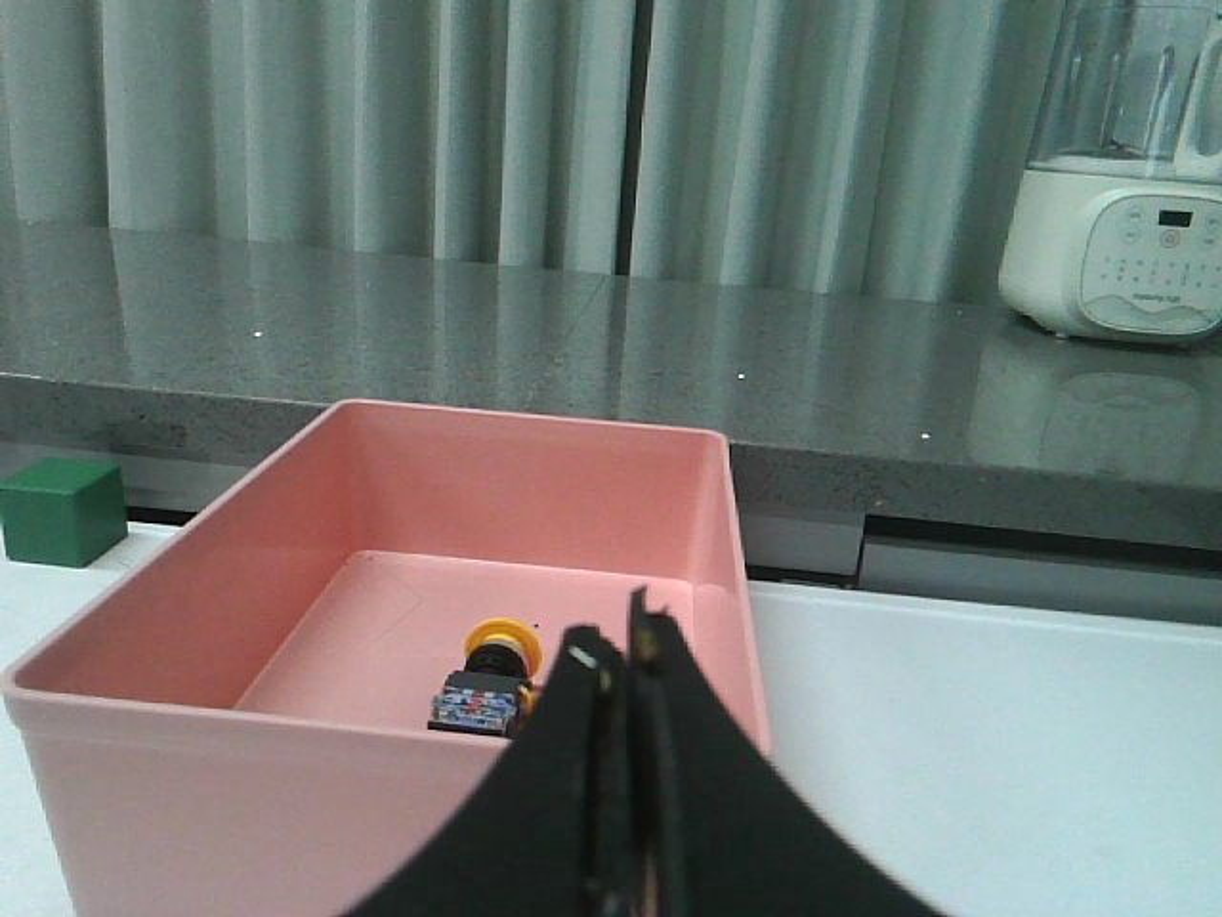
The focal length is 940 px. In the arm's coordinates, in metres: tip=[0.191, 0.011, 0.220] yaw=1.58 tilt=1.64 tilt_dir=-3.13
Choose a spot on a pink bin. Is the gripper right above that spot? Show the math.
Pink bin: at (235, 755)
Where the gripper would land: below the image
Gap right in the image: about -0.112 m
Gap up in the image: about 0.146 m
Image right, in the arm's axes = (cos(yaw), sin(yaw)) = (cos(1.58), sin(1.58)) = (-0.009, 1.000)
Image up, in the arm's axes = (-sin(yaw), cos(yaw)) = (-1.000, -0.009)
Move = gap right * image right + gap up * image up = -0.112 * (-0.009, 1.000) + 0.146 * (-1.000, -0.009) = (-0.145, -0.113) m
Goal = tip + move = (0.191, 0.011) + (-0.145, -0.113) = (0.046, -0.102) m
Length of the move = sqrt((-0.145)^2 + (-0.113)^2) = 0.184 m
Lined up (within 0.02 m)? 0.184 >= 0.02, so no
